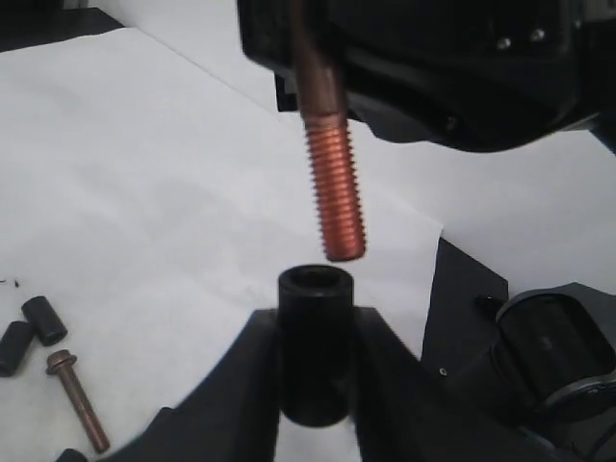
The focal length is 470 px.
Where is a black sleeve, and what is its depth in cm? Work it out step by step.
Pixel: (317, 319)
Edge pixels: (315, 265), (315, 426)
Apparent size = 426 − 265 = 161 px
Real size ≈ 3.5 cm
Distance from the camera = focal length × real size ÷ apparent size = 470 × 3.5 ÷ 161 = 10.2 cm
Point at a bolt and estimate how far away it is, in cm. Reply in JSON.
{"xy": [84, 408], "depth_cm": 31.1}
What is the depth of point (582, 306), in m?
0.303
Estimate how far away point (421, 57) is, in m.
0.107
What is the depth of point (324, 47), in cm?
10.7
